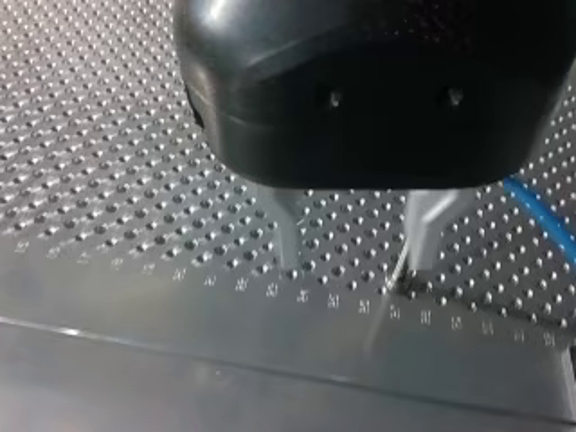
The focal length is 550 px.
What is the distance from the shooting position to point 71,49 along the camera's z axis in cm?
51.4

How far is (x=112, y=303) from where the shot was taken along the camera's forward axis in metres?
0.33

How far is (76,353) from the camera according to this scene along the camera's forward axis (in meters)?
0.31

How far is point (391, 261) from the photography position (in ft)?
1.23

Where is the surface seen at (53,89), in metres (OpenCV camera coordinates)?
(-0.194, -0.105, 0.470)

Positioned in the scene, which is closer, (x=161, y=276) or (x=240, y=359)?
(x=240, y=359)

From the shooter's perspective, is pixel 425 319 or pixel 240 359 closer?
pixel 240 359

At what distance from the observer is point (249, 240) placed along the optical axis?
1.233 feet

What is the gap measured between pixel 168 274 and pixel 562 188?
1.059ft

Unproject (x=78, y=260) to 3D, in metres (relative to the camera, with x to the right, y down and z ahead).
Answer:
(-0.132, 0.028, 0.352)

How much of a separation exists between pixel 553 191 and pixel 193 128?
11.74 inches

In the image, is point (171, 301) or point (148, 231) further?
point (148, 231)

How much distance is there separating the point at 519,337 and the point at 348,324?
110 millimetres

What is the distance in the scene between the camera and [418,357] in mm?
324

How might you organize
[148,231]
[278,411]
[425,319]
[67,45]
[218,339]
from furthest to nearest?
[67,45]
[148,231]
[425,319]
[218,339]
[278,411]

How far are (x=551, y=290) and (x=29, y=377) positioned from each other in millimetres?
329

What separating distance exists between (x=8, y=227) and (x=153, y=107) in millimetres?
158

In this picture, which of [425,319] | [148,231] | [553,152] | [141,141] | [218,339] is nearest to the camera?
[218,339]

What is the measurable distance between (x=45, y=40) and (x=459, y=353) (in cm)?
45.0

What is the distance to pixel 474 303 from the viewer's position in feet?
1.17

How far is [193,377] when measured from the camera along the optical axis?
30.4cm

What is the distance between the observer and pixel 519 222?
0.41 m

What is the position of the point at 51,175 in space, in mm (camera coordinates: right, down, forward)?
(-168, -29, 401)
